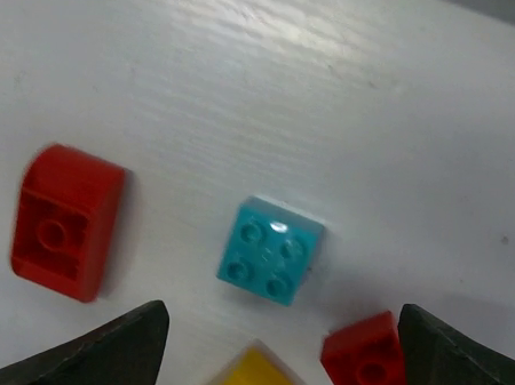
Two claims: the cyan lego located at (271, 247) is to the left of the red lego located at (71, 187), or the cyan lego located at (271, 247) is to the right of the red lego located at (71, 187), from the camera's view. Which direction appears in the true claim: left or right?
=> right
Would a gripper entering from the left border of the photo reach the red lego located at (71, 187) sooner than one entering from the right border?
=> yes
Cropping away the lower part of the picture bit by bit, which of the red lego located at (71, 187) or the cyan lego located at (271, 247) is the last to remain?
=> the red lego
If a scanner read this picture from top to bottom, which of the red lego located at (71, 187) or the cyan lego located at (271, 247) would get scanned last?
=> the cyan lego
